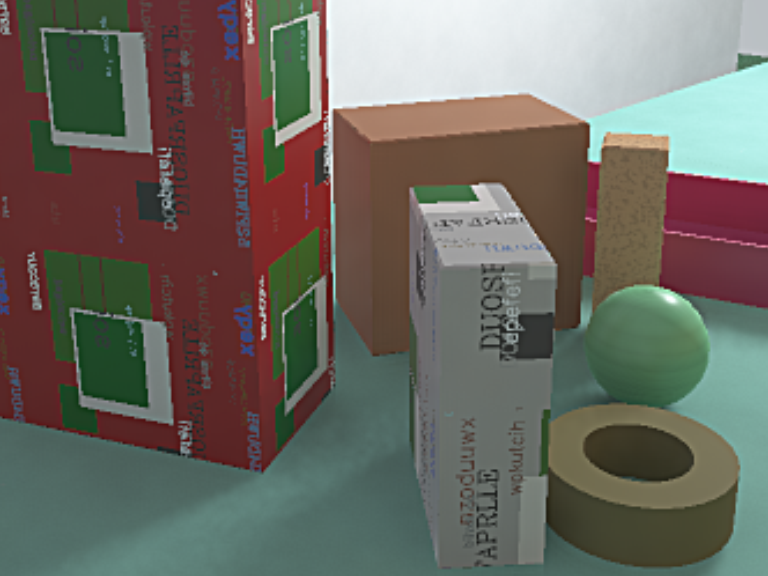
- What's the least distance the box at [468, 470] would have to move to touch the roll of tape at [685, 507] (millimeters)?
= 5
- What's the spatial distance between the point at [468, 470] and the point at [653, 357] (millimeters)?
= 100
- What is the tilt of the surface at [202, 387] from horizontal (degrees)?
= 90
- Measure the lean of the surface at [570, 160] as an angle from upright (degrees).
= 0
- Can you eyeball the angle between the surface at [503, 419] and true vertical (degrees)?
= 0
